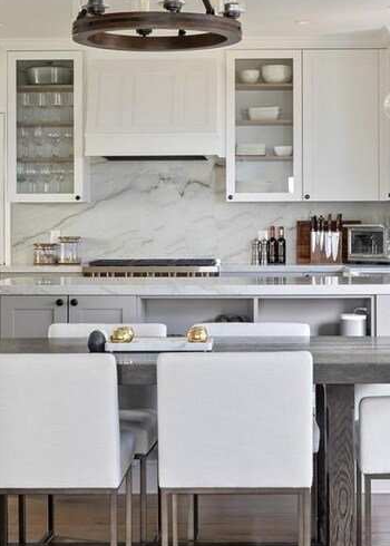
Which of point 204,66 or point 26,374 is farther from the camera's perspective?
point 204,66

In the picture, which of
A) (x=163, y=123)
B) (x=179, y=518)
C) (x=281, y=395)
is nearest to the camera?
(x=281, y=395)

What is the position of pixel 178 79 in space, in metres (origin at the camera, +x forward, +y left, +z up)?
(7.09, 0.12, 1.40)

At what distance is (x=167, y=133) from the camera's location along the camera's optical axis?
23.2ft

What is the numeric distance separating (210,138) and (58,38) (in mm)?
1332

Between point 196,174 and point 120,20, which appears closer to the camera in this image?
point 120,20

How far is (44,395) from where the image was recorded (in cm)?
300

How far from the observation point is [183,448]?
2995 millimetres

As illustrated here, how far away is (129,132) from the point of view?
7.07m

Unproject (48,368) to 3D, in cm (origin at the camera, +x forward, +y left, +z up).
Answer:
(298, 44, -29)

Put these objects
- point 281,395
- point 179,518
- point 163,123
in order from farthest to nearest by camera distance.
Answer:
1. point 163,123
2. point 179,518
3. point 281,395

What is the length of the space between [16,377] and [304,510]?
97 cm

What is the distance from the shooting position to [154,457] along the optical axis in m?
4.86

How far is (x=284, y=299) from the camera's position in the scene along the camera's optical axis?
4.92 meters

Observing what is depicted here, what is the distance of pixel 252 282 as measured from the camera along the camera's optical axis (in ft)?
16.0

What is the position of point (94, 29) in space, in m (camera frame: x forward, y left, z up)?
(3.32, 0.34, 0.82)

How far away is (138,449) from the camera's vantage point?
3556 millimetres

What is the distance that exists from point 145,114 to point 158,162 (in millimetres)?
550

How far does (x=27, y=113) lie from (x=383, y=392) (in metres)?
4.11

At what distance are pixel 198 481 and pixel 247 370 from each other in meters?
0.39

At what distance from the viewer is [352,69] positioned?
23.2ft

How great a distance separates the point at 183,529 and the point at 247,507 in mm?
441

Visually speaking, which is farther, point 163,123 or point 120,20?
point 163,123
